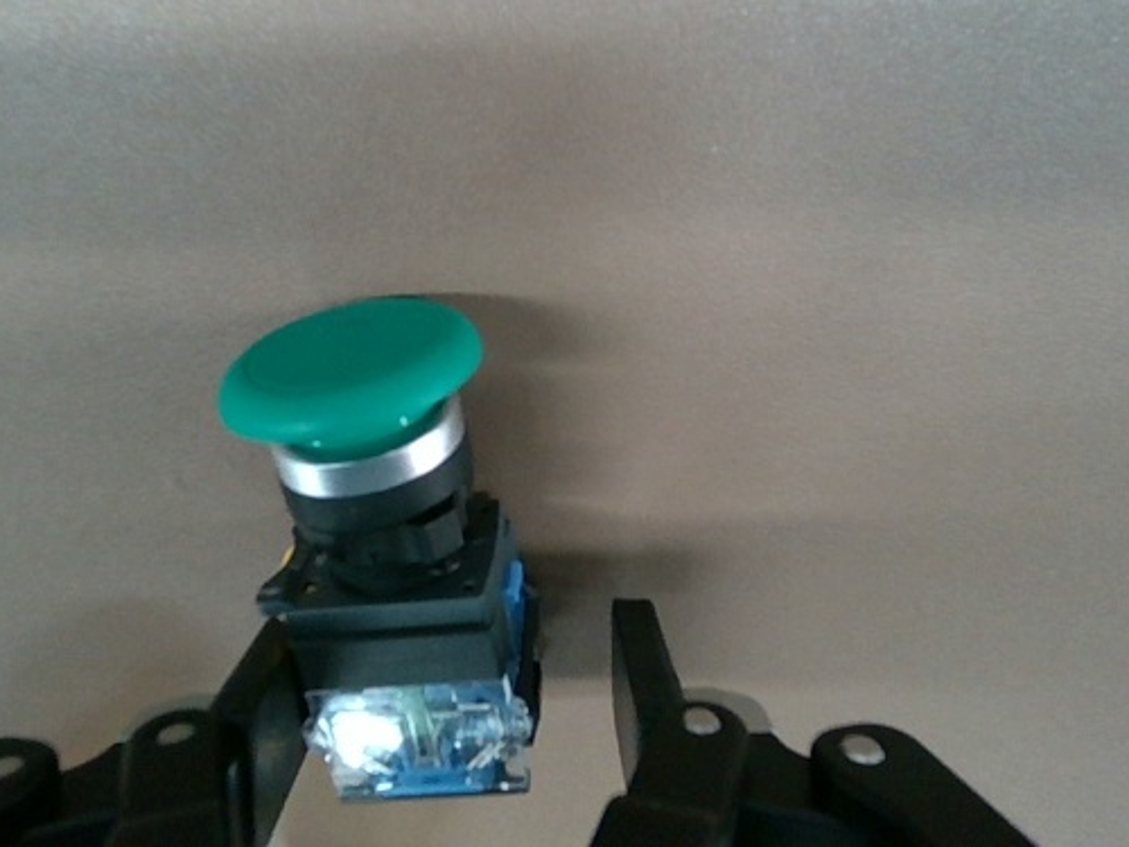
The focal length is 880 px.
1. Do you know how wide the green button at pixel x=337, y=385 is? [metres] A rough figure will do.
0.04
